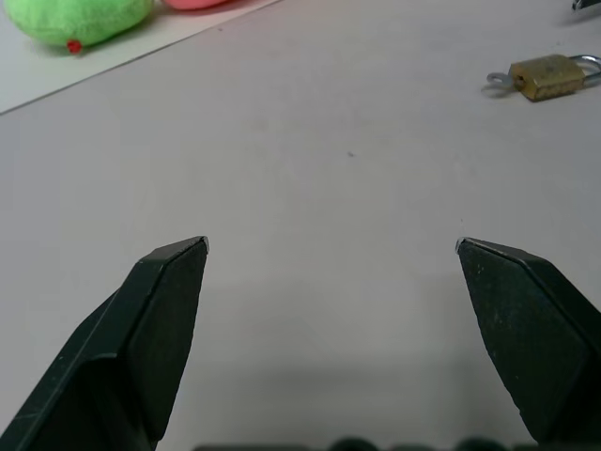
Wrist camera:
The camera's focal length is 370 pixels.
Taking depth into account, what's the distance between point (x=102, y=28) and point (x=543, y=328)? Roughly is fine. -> 31 cm
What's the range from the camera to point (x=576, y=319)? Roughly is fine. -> 6 cm
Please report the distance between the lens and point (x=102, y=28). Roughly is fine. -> 26 cm
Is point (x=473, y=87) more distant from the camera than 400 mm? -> no
